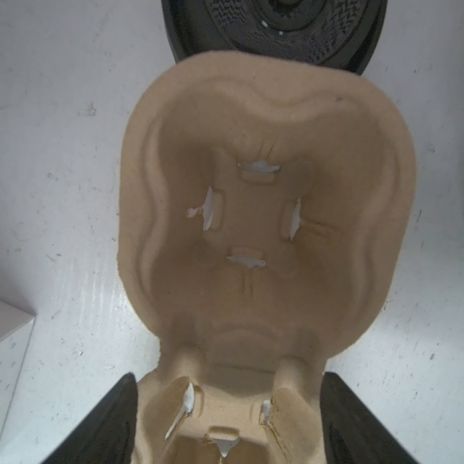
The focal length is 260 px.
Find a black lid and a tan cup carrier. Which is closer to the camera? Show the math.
Black lid: pixel (275, 24), depth ≈ 9.3 cm
Tan cup carrier: pixel (263, 224), depth ≈ 12.6 cm
Compare the depths: 9.3 < 12.6
Closer to the camera: black lid
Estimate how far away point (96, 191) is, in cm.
13.4
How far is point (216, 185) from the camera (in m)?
0.12
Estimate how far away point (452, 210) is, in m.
0.14
